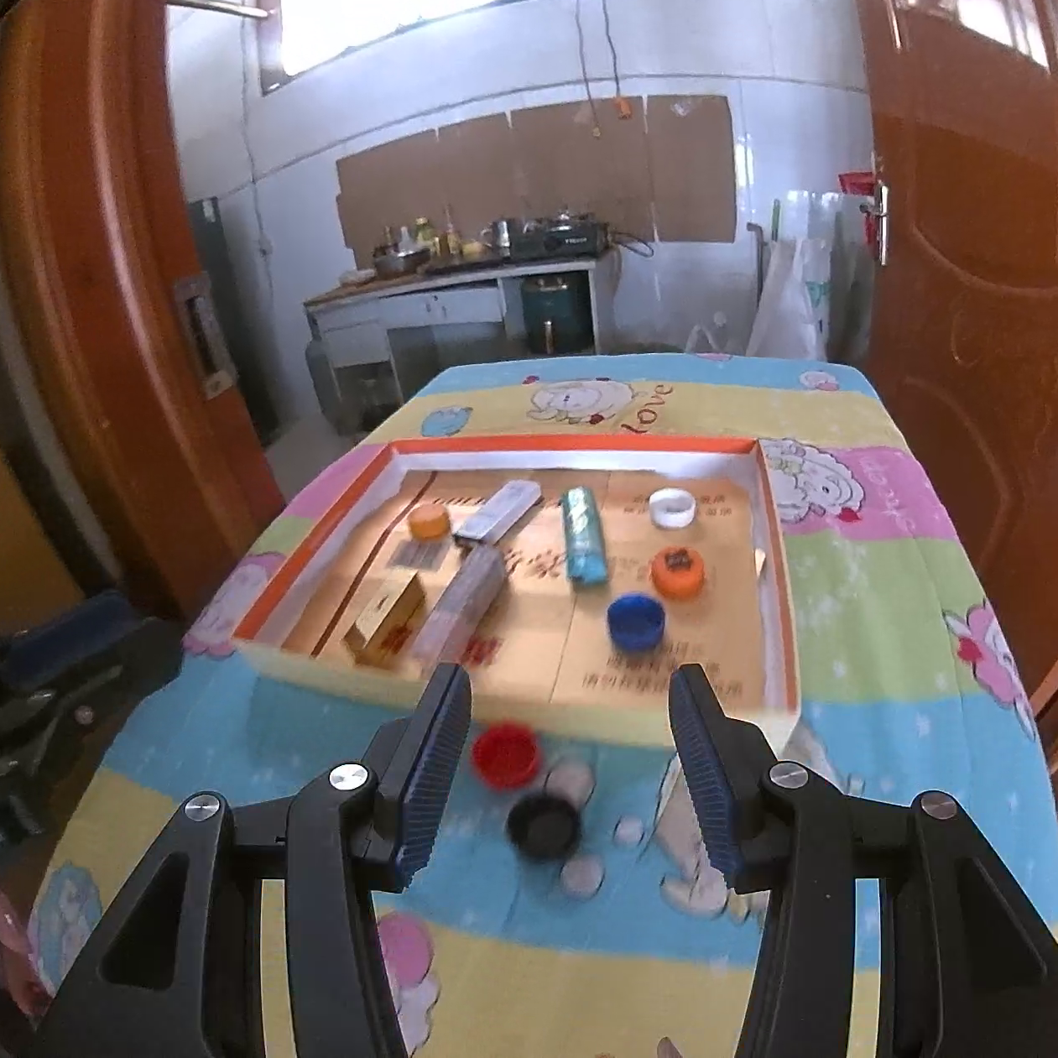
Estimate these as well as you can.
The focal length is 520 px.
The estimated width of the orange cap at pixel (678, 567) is 3 cm.
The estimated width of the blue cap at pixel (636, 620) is 3 cm.
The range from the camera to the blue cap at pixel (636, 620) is 26 cm.
